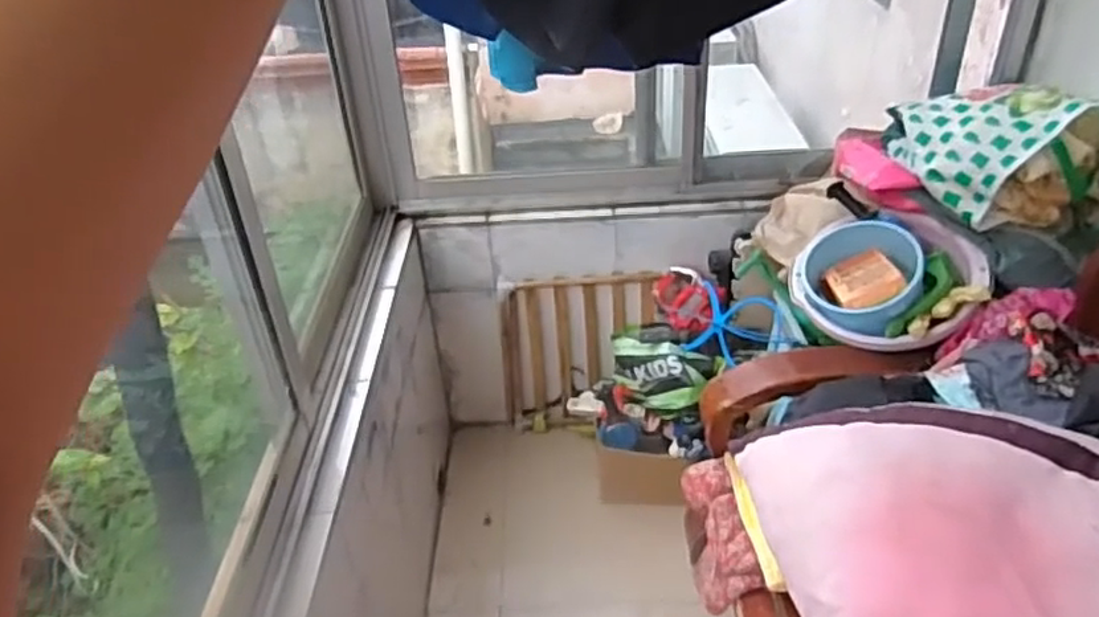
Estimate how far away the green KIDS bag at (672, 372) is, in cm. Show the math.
Endpoints: (611, 341), (717, 370)
Real size ≈ 26.6 cm
Apparent size = √((717 - 611)² + (370 - 341)²) = 110 px
Focal length ≈ 810 px
Depth = focal length · real size / apparent size = 810 · 26.6 / 110 = 195.9 cm
